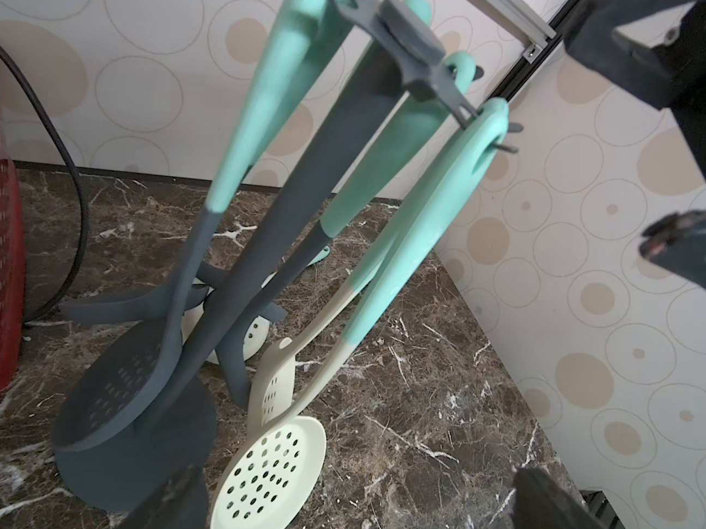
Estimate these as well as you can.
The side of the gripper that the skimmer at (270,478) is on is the left.
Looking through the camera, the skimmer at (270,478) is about 29.5 centimeters away.
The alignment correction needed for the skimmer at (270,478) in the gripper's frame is 7.1 centimeters to the left and 18.0 centimeters down.
